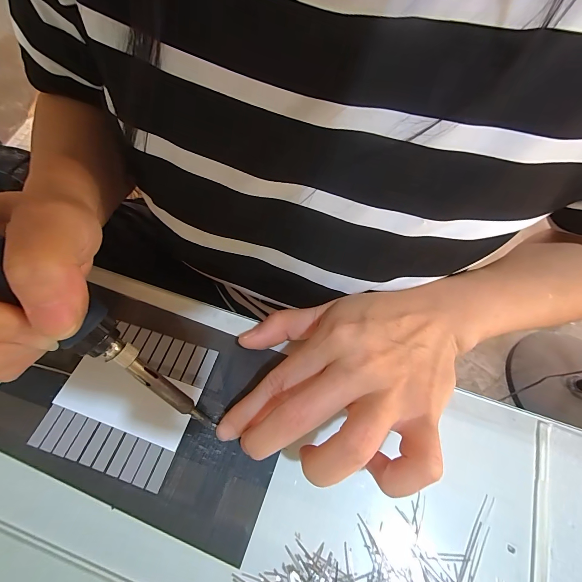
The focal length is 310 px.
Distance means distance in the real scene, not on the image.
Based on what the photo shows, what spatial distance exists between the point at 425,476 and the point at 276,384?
79 mm

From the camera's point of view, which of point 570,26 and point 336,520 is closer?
point 570,26

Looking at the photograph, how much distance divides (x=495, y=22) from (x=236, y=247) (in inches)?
6.76

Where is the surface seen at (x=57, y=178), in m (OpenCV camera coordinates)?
(-0.139, -0.067, 0.182)

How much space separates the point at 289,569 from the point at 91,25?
29.2cm

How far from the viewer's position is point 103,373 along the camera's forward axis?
0.187 m

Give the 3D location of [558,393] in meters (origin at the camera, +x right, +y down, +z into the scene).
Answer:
(0.773, 0.295, 0.882)

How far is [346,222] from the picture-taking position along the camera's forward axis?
187 millimetres

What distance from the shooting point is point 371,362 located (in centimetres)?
15.2

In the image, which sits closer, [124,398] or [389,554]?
[389,554]

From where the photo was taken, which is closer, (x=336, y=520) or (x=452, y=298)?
(x=336, y=520)

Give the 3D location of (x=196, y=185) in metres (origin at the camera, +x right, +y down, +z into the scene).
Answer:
(-0.065, -0.073, 0.210)

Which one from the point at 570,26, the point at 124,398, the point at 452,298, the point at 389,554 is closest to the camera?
the point at 570,26

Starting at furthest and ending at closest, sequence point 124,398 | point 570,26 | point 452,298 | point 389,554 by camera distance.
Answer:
point 452,298 > point 124,398 > point 389,554 > point 570,26

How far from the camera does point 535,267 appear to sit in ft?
0.715

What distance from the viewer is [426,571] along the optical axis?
0.488 ft

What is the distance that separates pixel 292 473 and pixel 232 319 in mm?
100

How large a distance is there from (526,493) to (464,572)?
5.5 centimetres

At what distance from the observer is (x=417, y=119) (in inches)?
5.89

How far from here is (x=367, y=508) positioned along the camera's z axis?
6.39 inches

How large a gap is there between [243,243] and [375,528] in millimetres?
183

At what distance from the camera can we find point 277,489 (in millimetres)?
166

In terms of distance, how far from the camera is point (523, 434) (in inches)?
7.08
